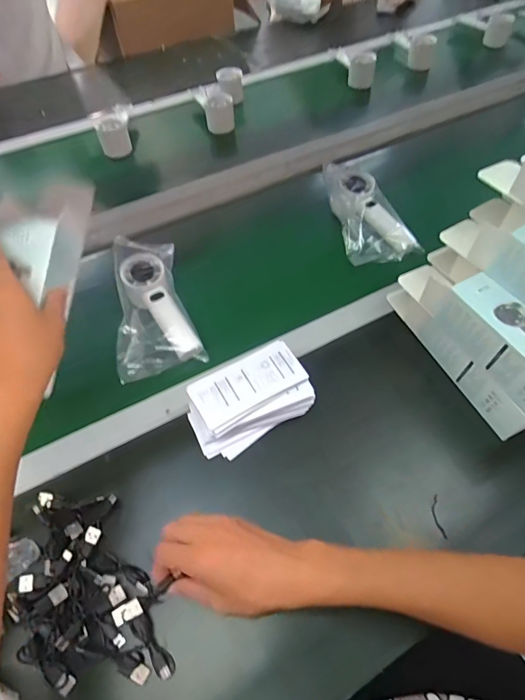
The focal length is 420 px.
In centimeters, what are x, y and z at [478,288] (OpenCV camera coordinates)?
(22.8, -6.4, 44.1)

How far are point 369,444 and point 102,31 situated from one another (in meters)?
1.270

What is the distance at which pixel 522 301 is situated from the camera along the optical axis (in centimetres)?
42.7

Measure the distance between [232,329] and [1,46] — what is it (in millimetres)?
1046

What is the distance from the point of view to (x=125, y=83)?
1247mm

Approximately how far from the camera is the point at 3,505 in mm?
285

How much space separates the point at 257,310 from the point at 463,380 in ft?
1.263

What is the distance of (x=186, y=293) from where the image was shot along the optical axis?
2.528ft

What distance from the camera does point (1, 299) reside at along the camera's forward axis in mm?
334

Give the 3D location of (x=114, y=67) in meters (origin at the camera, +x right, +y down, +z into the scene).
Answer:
(-0.425, -0.813, 1.207)

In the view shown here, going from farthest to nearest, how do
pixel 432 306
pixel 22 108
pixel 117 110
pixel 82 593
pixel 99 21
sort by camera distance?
pixel 22 108 → pixel 99 21 → pixel 117 110 → pixel 432 306 → pixel 82 593

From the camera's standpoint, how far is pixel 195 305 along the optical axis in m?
0.778

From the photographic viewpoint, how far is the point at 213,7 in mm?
1182

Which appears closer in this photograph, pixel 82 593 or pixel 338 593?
pixel 338 593

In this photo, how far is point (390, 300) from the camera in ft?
1.908

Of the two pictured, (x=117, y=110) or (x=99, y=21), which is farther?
(x=99, y=21)

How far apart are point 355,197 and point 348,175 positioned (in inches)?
1.70

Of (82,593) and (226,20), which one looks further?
(226,20)

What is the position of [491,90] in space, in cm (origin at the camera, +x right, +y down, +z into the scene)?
(56.6, -64.1, 103.5)

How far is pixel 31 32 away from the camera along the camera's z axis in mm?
1194

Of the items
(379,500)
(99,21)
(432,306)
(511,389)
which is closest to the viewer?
(511,389)

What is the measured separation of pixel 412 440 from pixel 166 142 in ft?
3.376

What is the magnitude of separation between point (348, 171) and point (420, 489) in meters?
0.512
